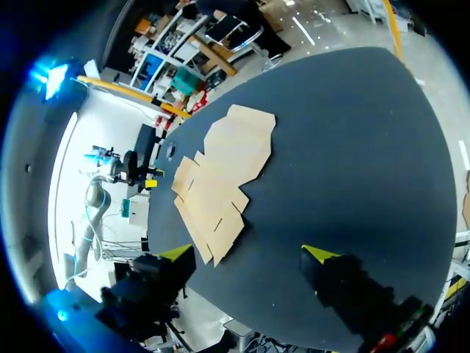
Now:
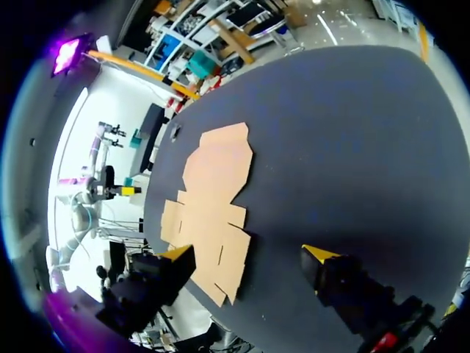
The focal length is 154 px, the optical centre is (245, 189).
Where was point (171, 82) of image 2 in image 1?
[159, 101]
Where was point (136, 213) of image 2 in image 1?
[138, 233]
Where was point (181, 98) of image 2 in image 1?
[169, 115]
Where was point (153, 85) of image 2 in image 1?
[140, 106]
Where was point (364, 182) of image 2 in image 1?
[341, 174]
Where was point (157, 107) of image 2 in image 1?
[148, 127]
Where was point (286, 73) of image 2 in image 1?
[267, 88]
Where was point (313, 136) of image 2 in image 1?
[295, 143]
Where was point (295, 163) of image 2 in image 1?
[282, 168]
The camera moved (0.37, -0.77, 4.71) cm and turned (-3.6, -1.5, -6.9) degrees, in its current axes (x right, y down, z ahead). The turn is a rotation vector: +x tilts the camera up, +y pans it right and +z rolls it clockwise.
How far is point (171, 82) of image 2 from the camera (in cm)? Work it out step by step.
Match in image 1: (159, 101)
Lens distortion: too large to triangulate
Depth by eye ≈ 76.1 cm
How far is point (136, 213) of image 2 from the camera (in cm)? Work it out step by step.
Match in image 1: (138, 233)
Lens distortion: too large to triangulate
Depth by eye ≈ 253.1 cm
